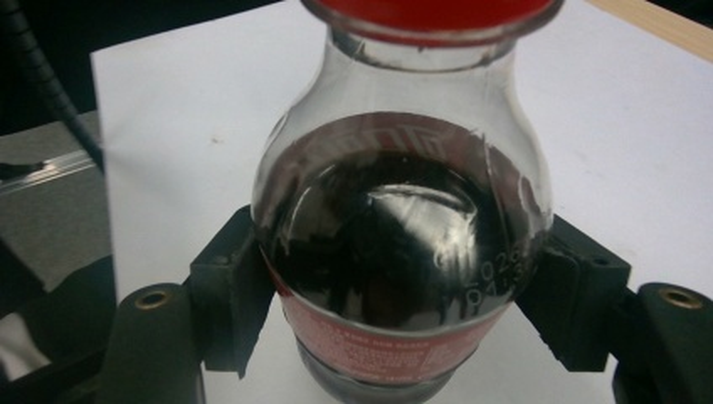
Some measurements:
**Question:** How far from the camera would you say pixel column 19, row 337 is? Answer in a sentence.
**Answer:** I'd say 10.8 in.

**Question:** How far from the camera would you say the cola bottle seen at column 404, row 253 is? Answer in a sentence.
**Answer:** I'd say 2.6 in.

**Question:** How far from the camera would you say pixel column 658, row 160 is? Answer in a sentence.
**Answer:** I'd say 9.9 in.

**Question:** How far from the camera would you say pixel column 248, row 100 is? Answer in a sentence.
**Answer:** I'd say 12.6 in.

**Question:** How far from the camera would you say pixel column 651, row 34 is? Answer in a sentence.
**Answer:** I'd say 13.5 in.

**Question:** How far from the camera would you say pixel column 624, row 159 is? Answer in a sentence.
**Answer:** I'd say 10.0 in.

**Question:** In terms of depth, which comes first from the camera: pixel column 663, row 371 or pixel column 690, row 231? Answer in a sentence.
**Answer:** Pixel column 663, row 371 is in front.

